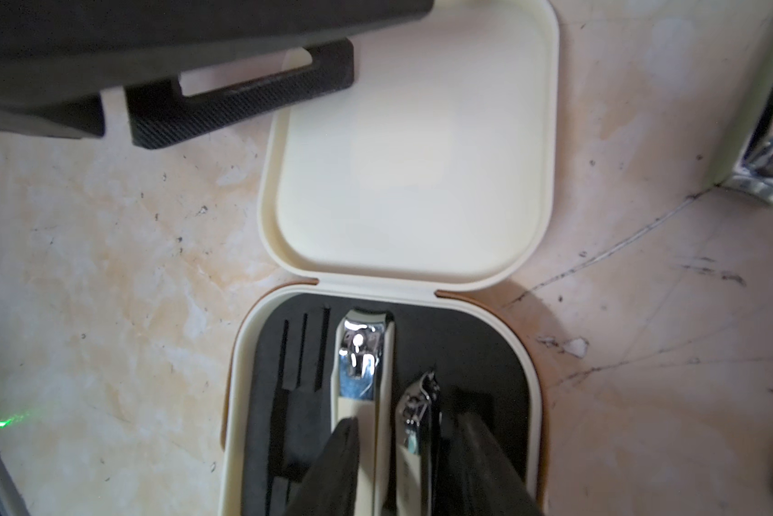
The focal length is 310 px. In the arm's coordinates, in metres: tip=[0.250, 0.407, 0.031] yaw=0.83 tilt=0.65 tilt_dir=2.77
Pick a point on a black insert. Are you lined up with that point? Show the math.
Black insert: pixel (482, 341)
Where the gripper would land if lowered vertically: (408, 440)
Offset right in the picture ~ 0.025 m
Offset up in the picture ~ 0.029 m
Picture right, in the arm's axes = (cos(yaw), sin(yaw)) = (cos(0.83), sin(0.83)) = (0.675, 0.738)
Picture up, in the arm's axes = (-sin(yaw), cos(yaw)) = (-0.738, 0.675)
Move = offset right * picture right + offset up * picture up = 0.025 * (0.675, 0.738) + 0.029 * (-0.738, 0.675) = (-0.005, 0.038) m
Target = tip + move = (0.250, 0.407) + (-0.005, 0.038) = (0.245, 0.445) m
Length of the move = sqrt((-0.005)**2 + 0.038**2) = 0.038 m
Lined up (within 0.02 m)? 0.038 >= 0.02, so no
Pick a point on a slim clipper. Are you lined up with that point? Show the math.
Slim clipper: pixel (419, 408)
Where the gripper would land if lowered vertically: (408, 440)
Offset right in the picture ~ 0.004 m
Offset up in the picture ~ 0.009 m
Picture right, in the arm's axes = (cos(yaw), sin(yaw)) = (cos(0.83), sin(0.83)) = (0.675, 0.738)
Picture up, in the arm's axes = (-sin(yaw), cos(yaw)) = (-0.738, 0.675)
Move = offset right * picture right + offset up * picture up = 0.004 * (0.675, 0.738) + 0.009 * (-0.738, 0.675) = (-0.004, 0.009) m
Target = tip + move = (0.250, 0.407) + (-0.004, 0.009) = (0.246, 0.416) m
Length of the move = sqrt((-0.004)**2 + 0.009**2) = 0.010 m
Lined up (within 0.02 m)? 0.010 < 0.02, so yes
